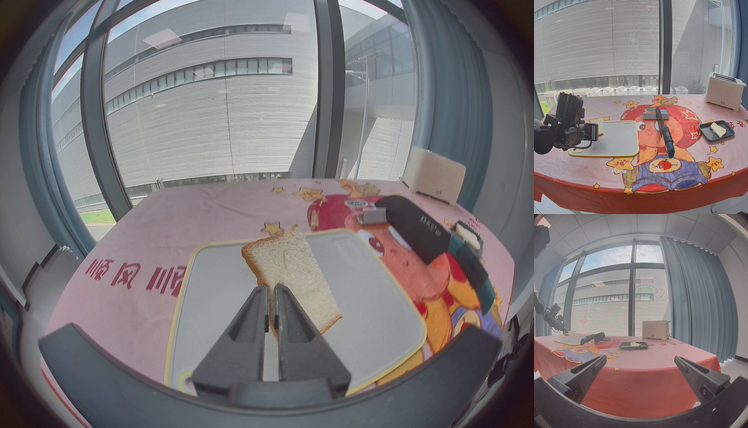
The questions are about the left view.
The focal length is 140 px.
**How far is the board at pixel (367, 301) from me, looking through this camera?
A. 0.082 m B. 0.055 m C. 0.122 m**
C. 0.122 m

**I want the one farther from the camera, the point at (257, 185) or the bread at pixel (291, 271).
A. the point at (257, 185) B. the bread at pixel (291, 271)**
A. the point at (257, 185)

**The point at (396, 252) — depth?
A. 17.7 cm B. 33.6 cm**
A. 17.7 cm

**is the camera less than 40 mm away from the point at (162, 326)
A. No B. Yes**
A. No

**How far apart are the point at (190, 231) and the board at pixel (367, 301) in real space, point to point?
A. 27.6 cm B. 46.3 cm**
A. 27.6 cm

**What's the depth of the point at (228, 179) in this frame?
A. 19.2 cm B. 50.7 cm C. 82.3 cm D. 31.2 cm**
C. 82.3 cm

